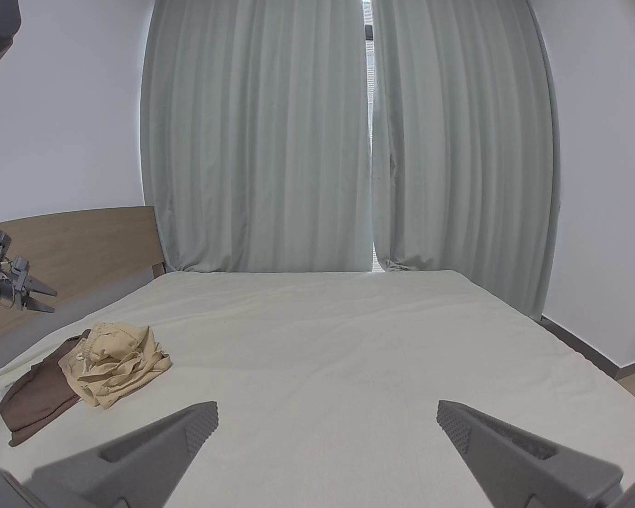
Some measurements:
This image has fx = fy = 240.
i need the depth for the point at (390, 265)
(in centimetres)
143.9 cm
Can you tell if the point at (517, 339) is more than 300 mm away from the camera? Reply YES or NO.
YES
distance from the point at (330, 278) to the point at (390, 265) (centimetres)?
40.4 cm
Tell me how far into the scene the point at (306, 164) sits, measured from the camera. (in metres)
1.370 m
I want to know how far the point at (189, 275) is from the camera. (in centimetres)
143.0 cm
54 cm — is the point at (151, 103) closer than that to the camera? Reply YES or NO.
NO
